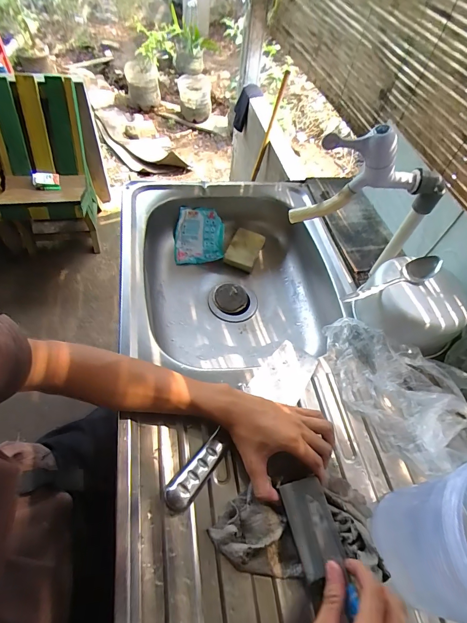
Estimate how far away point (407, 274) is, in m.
0.498
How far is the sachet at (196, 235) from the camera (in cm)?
75.1
